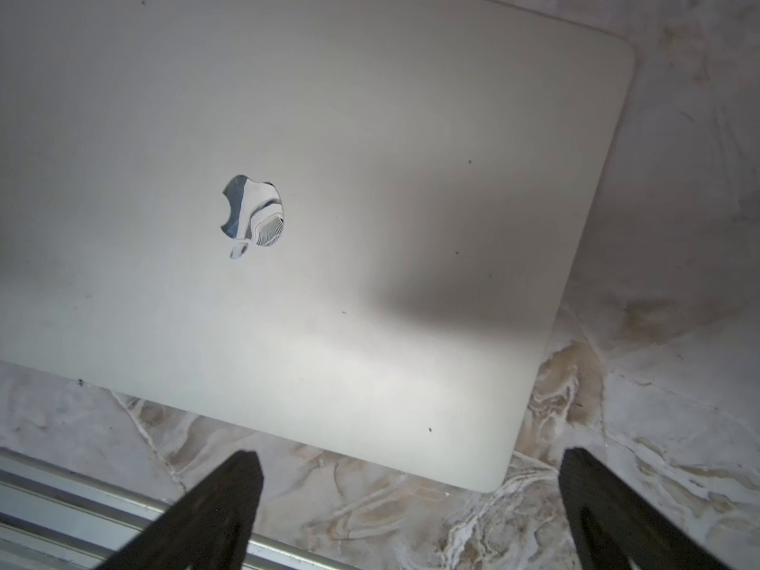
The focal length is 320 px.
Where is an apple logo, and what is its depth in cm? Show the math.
Location: (255, 222)
Edges: (228, 220), (281, 203)
Size in the image = sqrt((281 - 228)^2 + (220 - 203)^2) = 56 px
Actual size ≈ 2.9 cm
Depth = focal length * actual size / size in the image = 320 * 2.9 / 56 = 16.6 cm
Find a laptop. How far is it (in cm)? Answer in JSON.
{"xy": [277, 198], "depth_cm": 16.1}
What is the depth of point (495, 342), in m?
0.171
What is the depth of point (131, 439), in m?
0.192
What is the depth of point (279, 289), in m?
0.169
